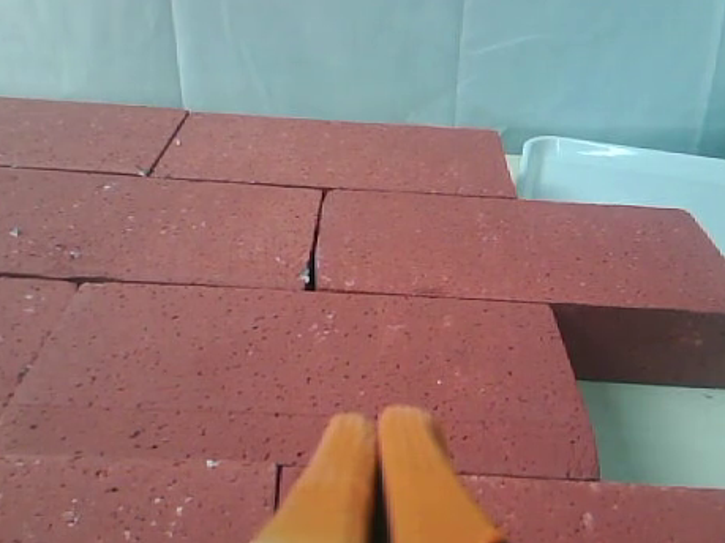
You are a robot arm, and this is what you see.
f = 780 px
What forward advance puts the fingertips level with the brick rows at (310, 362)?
around 0.209 m
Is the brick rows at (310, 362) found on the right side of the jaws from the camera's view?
no
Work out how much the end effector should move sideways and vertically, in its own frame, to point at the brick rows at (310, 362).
left by 0.030 m; down by 0.090 m
